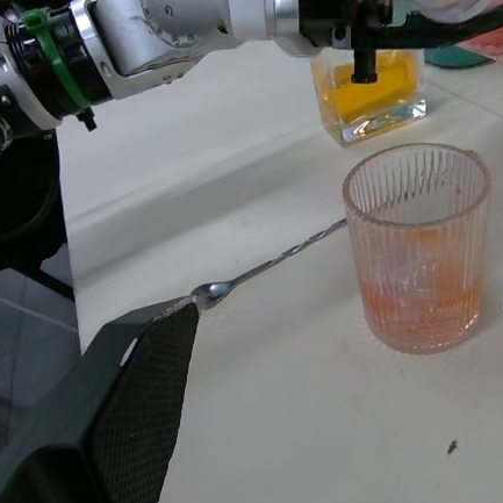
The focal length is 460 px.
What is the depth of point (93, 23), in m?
0.27
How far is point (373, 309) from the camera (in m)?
0.25
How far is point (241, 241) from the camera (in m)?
0.36
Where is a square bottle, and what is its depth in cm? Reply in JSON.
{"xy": [371, 98], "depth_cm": 40.7}
